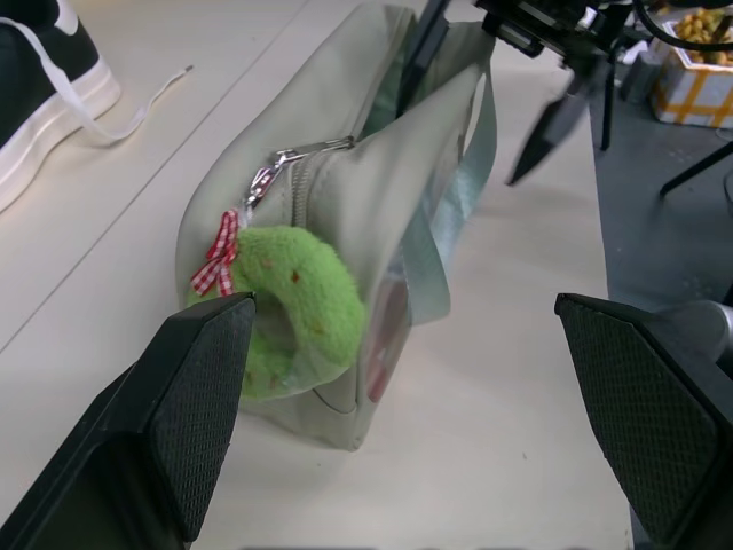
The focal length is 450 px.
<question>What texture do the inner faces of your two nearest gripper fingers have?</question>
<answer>A fine, bumpy grid texture</answer>
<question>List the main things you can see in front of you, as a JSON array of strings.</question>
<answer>["bag", "plush ring charm", "shoe", "table", "another gripper", "box of small yellowish-brown items"]</answer>
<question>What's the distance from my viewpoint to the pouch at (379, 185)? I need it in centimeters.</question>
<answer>14.9 centimetres</answer>
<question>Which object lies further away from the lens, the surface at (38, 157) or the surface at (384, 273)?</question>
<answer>the surface at (38, 157)</answer>
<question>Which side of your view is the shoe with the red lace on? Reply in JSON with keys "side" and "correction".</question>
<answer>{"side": "left", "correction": "The shoe's lace is white, not red."}</answer>
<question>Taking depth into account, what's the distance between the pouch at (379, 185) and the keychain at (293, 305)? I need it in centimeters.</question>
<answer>5.0 centimetres</answer>
